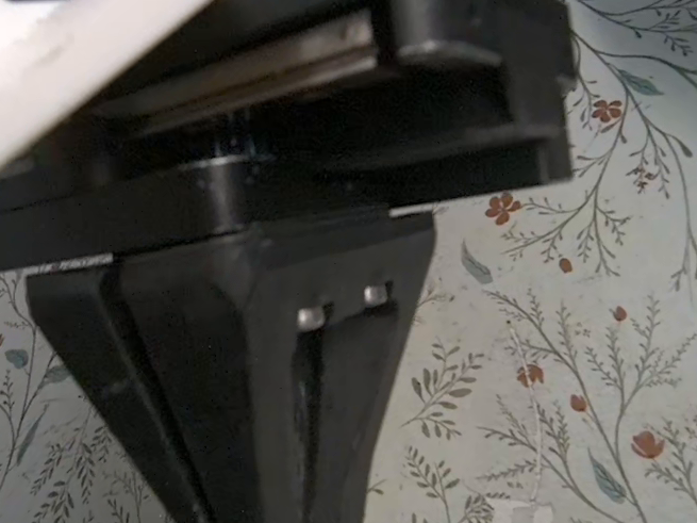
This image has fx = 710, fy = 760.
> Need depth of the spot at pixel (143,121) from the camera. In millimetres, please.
The camera is 101 mm from the spot at pixel (143,121).
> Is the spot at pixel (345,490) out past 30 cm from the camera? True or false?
False.
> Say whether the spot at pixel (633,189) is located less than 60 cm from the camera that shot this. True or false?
True.
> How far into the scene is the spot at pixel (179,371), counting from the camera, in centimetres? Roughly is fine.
10 cm, roughly.
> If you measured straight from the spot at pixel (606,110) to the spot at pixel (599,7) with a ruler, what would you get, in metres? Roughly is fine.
Just about 0.08 m.
